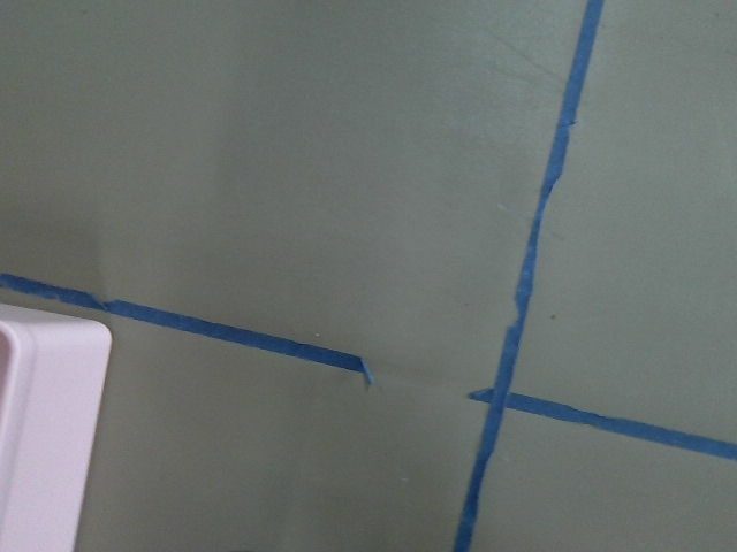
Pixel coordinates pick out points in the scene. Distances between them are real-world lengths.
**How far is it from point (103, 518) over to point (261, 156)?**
25.9 cm.

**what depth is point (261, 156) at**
34.6 cm.

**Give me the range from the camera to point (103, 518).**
34.8 cm.

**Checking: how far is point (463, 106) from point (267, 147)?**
12.9 cm.

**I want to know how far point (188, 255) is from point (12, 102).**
15.9 cm.

